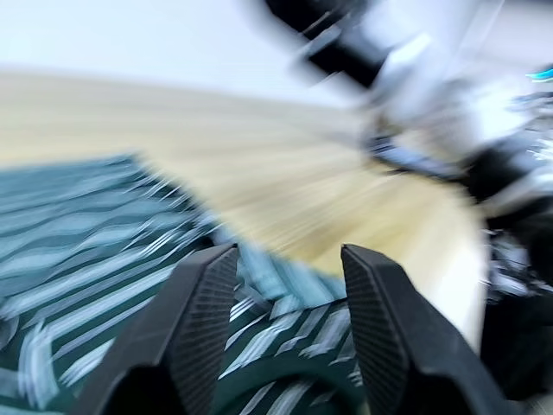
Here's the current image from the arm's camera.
(1) In terms of distance to the camera, which is greater: pixel (x=161, y=260) or pixel (x=145, y=335)?
Solution: pixel (x=161, y=260)
(2) Tell me whether pixel (x=206, y=347) is closer to the camera than pixel (x=71, y=283).
Solution: Yes.
(3) depth of pixel (x=360, y=347)
(Unit: centimetres) Leave out the unit.
Solution: 7.5
(4) Say the depth of pixel (x=319, y=30). (Unit: centimetres) Leave out the unit.
Solution: 21.8
